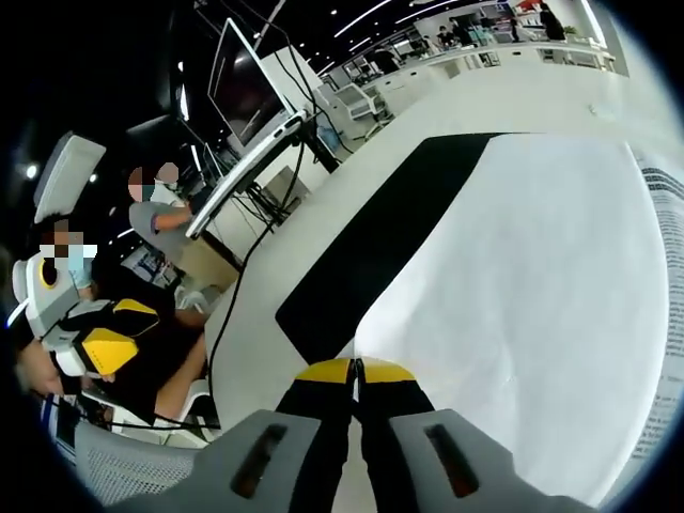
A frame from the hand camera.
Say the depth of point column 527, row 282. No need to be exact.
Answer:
10 cm.
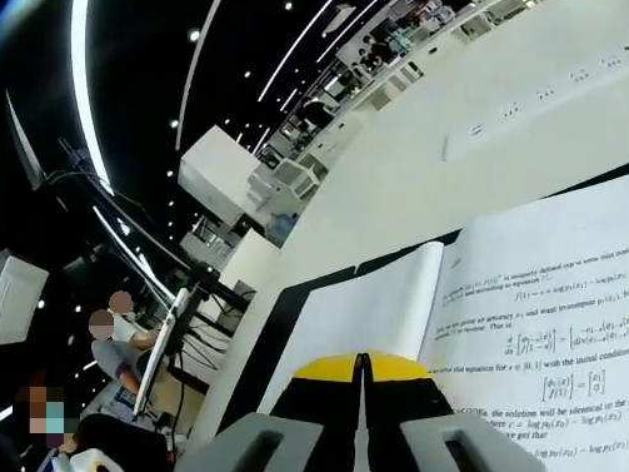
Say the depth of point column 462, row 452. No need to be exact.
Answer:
4 cm.
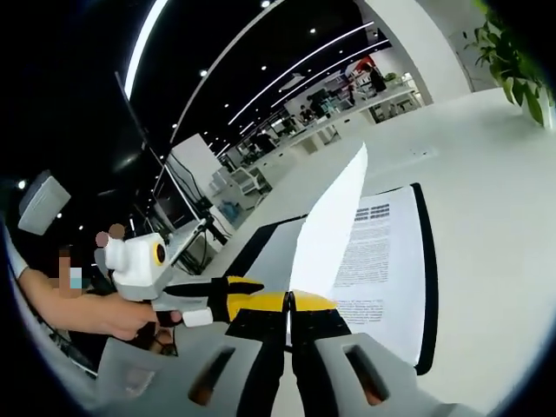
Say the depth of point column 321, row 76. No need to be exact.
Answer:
501 cm.
